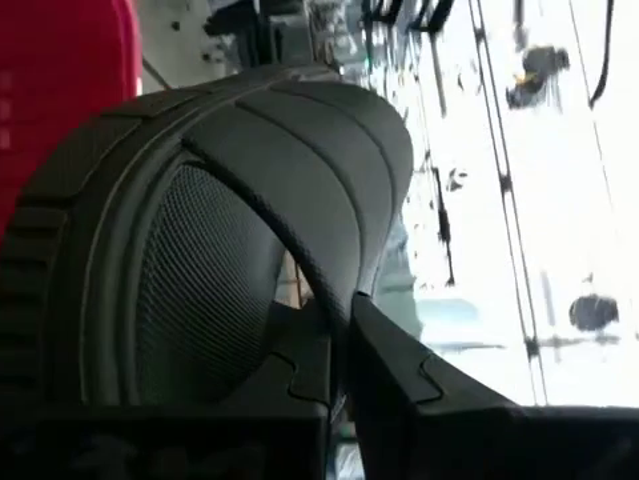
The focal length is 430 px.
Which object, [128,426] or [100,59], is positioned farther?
[100,59]

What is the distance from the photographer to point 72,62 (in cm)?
40.3

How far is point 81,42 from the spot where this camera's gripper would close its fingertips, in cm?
43.6

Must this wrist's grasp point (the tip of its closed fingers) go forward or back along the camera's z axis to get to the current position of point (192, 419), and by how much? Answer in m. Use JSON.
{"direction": "back", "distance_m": 0.077}

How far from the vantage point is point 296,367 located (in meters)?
0.07

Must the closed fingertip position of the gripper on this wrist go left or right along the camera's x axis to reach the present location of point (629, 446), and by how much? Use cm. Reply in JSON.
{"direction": "right", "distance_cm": 2.1}

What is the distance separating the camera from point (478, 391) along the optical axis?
6.2 centimetres

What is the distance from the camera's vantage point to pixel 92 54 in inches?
15.97

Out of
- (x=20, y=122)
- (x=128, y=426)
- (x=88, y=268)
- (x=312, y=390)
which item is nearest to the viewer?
(x=128, y=426)

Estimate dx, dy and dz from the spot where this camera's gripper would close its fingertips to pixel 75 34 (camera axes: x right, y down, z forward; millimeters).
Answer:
(-243, -220, 292)

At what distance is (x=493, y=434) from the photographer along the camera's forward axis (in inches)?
1.54

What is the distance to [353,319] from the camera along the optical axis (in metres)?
0.09

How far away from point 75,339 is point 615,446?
0.287 feet

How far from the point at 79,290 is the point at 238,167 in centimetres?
4.3

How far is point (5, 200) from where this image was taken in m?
0.38

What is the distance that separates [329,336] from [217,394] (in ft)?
0.30

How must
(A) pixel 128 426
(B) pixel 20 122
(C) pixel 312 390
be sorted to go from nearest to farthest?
(A) pixel 128 426 → (C) pixel 312 390 → (B) pixel 20 122

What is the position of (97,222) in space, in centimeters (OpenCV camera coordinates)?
(-4.8, -0.4, 9.0)

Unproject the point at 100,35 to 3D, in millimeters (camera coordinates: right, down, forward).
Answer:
(-216, -201, 406)

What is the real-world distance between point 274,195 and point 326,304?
0.03 metres

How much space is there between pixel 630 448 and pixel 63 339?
0.09 m

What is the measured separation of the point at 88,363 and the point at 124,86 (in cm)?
39.4

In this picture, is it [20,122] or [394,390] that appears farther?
[20,122]

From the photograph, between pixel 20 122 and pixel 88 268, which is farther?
pixel 20 122

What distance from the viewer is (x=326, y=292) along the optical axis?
0.10m

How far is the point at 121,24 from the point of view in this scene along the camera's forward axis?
1.348 feet

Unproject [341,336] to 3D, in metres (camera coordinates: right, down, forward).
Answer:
(0.004, 0.020, 0.087)
